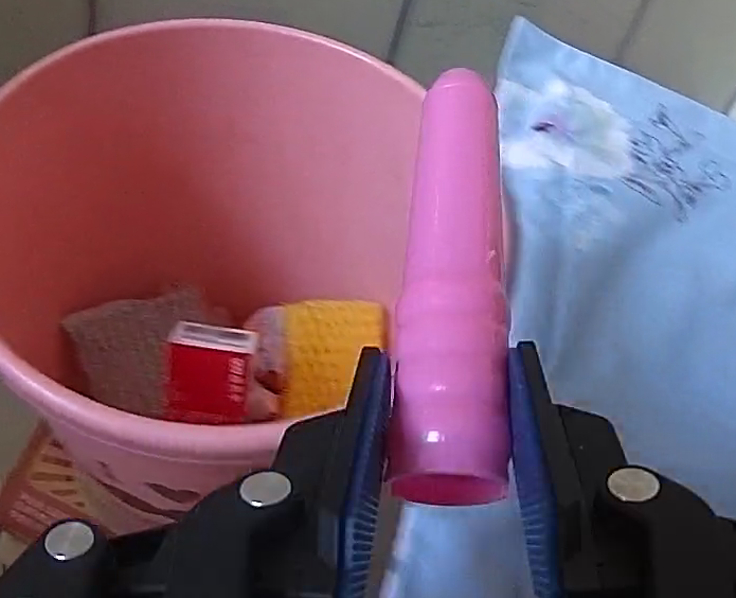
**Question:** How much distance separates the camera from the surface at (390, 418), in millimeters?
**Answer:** Roughly 119 millimeters from the viewpoint.

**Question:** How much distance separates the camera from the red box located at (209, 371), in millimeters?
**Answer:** Roughly 301 millimeters from the viewpoint.

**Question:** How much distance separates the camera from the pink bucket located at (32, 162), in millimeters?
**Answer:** Roughly 266 millimeters from the viewpoint.

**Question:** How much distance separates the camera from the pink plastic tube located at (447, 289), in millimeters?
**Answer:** Roughly 126 millimeters from the viewpoint.

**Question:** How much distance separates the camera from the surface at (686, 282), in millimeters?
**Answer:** Roughly 273 millimeters from the viewpoint.

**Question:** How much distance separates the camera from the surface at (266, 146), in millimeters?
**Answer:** Roughly 348 millimeters from the viewpoint.

